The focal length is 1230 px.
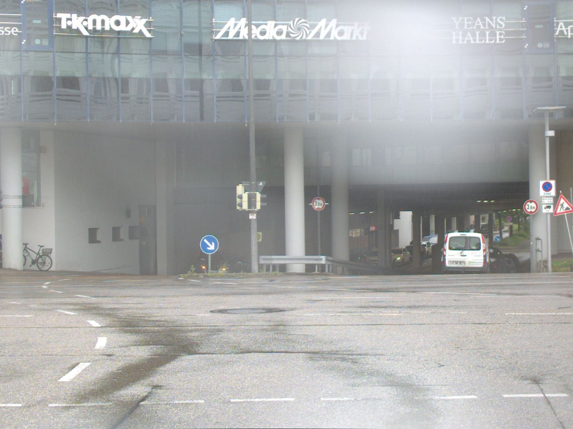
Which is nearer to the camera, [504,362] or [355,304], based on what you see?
[504,362]

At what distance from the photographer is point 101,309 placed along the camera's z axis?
20.9 meters

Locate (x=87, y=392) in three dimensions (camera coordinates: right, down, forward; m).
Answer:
(-1.67, 1.49, 10.31)

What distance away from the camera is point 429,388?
10305 millimetres

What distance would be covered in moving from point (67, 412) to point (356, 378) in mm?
2892

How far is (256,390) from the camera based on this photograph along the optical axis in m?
10.3

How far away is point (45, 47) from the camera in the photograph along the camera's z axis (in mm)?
44219

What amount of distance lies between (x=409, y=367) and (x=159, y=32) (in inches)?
1375

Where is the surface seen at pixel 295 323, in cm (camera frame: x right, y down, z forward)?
(12, 152, 1725)

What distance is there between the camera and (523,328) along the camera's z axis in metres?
15.9

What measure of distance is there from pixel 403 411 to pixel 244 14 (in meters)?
38.6

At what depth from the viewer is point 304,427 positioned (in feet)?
27.9

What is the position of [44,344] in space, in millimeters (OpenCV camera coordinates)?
(-2885, 1543, 14625)

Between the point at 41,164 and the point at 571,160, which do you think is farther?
the point at 571,160

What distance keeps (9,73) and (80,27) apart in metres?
3.14

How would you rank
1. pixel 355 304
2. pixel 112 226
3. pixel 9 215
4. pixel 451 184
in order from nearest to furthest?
pixel 355 304
pixel 9 215
pixel 112 226
pixel 451 184

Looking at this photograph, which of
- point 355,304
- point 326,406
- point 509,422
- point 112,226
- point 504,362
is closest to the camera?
point 509,422

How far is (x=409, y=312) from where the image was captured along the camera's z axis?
19.0m

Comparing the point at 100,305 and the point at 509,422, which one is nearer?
the point at 509,422

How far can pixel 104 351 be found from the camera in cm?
1370

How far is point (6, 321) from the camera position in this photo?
18.4 meters

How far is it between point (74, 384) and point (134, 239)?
4551cm

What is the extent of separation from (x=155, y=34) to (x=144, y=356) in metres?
33.2
